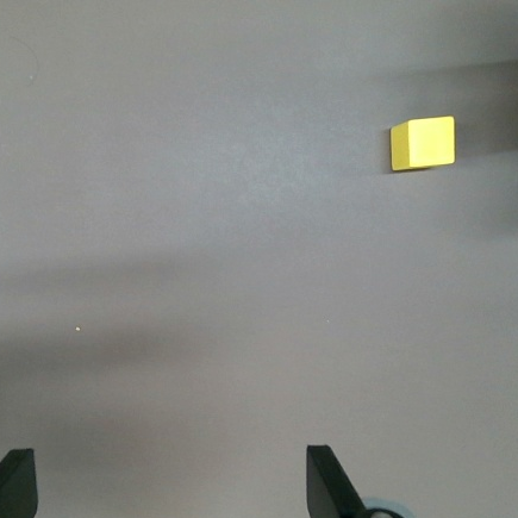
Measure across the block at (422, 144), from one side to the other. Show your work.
Real size ≈ 5.3 cm
Edge pixels: (420, 118), (425, 168)
Apparent size = √((425 - 420)² + (168 - 118)²) = 50 px
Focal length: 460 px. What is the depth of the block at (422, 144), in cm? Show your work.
Distance from the camera = focal length · real size / apparent size = 460 · 5.3 / 50 = 48.8 cm
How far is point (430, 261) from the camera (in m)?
0.564
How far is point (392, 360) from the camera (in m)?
0.584
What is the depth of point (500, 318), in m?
0.575
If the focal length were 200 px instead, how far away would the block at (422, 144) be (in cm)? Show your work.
Distance from the camera = focal length · real size / apparent size = 200 · 5.3 / 50 = 21.2 cm
